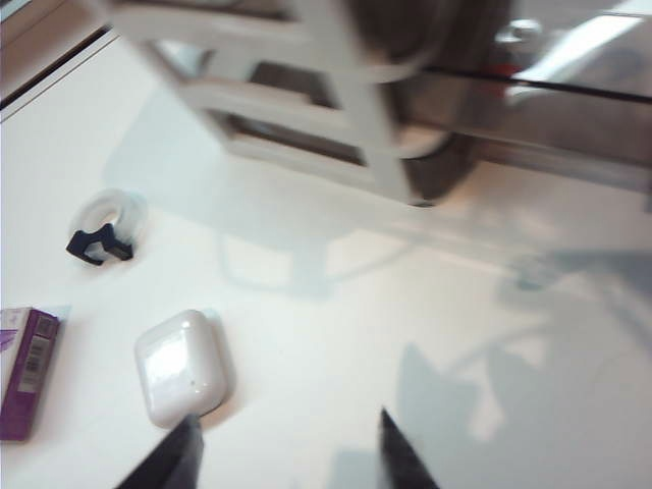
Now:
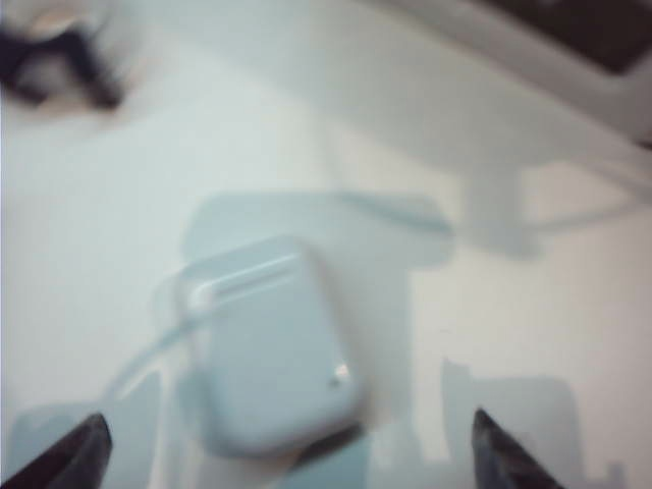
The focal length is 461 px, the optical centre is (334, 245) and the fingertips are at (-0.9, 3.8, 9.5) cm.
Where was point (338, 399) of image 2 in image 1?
[194, 391]
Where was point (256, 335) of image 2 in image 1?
[166, 365]
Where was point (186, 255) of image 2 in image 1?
[144, 328]
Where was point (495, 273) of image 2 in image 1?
[307, 310]
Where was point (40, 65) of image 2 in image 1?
[95, 244]
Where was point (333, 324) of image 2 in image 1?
[201, 353]
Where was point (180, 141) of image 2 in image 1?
[155, 267]
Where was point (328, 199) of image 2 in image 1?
[223, 283]
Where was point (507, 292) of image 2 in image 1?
[313, 321]
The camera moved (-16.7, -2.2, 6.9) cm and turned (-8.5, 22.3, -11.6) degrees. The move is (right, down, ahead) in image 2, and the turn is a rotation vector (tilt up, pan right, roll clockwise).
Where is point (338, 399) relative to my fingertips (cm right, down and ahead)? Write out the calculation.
Same point in image 1: (194, 391)
Lens distortion: small
Corrected for the turn = (194, 391) rotated by (8.5, -22.3, 11.6) degrees = (-59, 286)
Shift in x = -59 - 338 = -397 px
Pixels from centre = -59 - 334 = -393 px
Depth = (focal length * move right - pixels from centre * move ahead) / shift = (461 * (-16.7) - (-393) * 6.9) / (-397) = (-7698.7 - (-2711.7)) / (-397) = -4987 / (-397) = 12.6 cm
Right of the camera = (x - centre x) * depth / focal length = (338 - 334) * 12.6 / 461 = 0.1 cm
Down from the camera = (y - centre y) * depth / focal length = (399 - 245) * 12.6 / 461 = 4.2 cm
Offset = (right, down, depth) - fingertips = (0.1, 4.2, 12.6) - (-0.9, 3.8, 9.5) = (1.0, 0.4, 3.1) cm
Between the fingers? no
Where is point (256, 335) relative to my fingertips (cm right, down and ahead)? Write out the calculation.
Same point in image 1: (166, 365)
Lens distortion: small
Corrected for the turn = (166, 365) rotated by (8.5, -22.3, 11.6) degrees = (-98, 251)
Shift in x = -98 - 256 = -354 px
Pixels from centre = -98 - 334 = -432 px
Depth = (focal length * move right - pixels from centre * move ahead) / shift = (461 * (-16.7) - (-432) * 6.9) / (-354) = (-7698.7 - (-2980.8)) / (-354) = -4717.9 / (-354) = 13.3 cm
Right of the camera = (x - centre x) * depth / focal length = (256 - 334) * 13.3 / 461 = -2.3 cm
Down from the camera = (y - centre y) * depth / focal length = (335 - 245) * 13.3 / 461 = 2.6 cm
Offset = (right, down, depth) - fingertips = (-2.3, 2.6, 13.3) - (-0.9, 3.8, 9.5) = (-1.4, -1.2, 3.8) cm
Between the fingers? no
